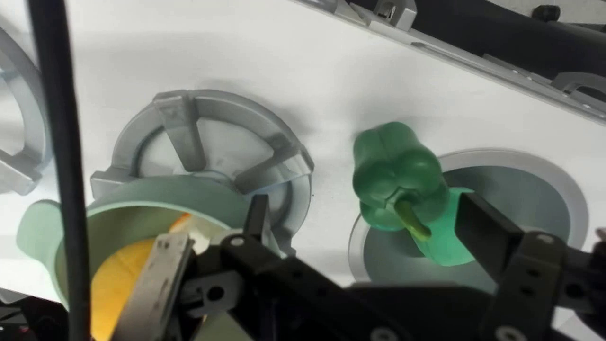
If you stretched a string from the grey burner at (227, 101) straight to point (308, 269), how long would it be? Give it in m. Answer in a sentence.

It's about 0.127 metres.

How far is the pale green bowl at (190, 190) located from point (135, 187)? Give it in m. Tell me briefly.

Estimated: 0.028 metres.

Estimate depth: the pale green bowl at (190, 190). Give it in m. Answer in a sentence.

The depth is 0.176 metres.

Which of these two is further from the camera: point (169, 201), point (441, 36)? Tell me briefly.

Farther: point (441, 36)

Tell me by how much the grey burner at (227, 101) is farther from the camera than point (308, 269). Give it in m. Answer in a sentence.

The grey burner at (227, 101) is 0.100 metres farther back.

distance camera point (301, 276)
Give it in m. Tell me briefly.

Estimated at 0.090 metres.

